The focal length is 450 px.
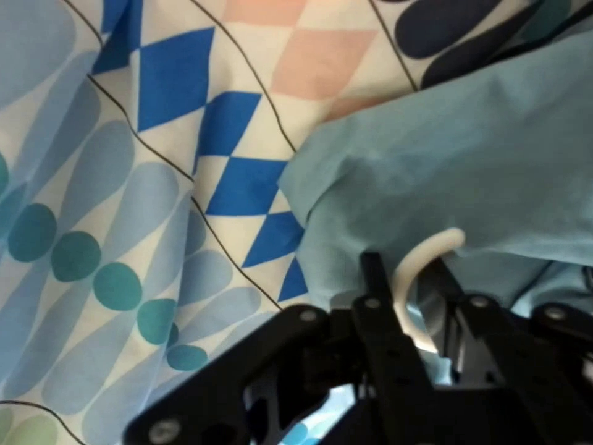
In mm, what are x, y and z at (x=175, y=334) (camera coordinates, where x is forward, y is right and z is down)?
(196, -51, 48)

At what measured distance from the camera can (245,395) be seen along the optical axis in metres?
0.093

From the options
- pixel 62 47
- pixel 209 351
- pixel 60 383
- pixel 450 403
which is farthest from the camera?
pixel 209 351

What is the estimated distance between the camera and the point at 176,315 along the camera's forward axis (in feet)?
0.623

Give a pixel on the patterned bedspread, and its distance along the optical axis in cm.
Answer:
(172, 80), 13.8 cm

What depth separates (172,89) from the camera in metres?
0.139

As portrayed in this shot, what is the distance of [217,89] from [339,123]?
4.0 centimetres

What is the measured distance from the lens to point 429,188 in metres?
0.156

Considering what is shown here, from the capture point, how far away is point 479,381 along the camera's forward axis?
10.6cm

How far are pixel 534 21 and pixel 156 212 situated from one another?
5.23 inches

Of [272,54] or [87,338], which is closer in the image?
[272,54]

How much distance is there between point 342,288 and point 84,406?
107 millimetres

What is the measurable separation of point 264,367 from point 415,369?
0.033 metres

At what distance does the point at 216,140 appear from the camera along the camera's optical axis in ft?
0.499

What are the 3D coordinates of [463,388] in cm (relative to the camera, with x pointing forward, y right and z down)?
(9.4, 3.6, 3.5)

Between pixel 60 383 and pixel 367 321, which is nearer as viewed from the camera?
pixel 367 321

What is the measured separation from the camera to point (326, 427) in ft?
0.799

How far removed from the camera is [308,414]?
11.9 cm
